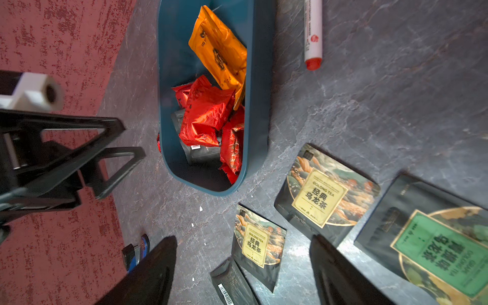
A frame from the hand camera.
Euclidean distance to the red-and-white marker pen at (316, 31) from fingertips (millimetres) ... 184
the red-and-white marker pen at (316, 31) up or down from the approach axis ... up
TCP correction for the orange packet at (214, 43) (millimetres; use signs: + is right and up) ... -37, +103
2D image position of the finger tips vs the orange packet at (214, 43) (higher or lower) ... lower
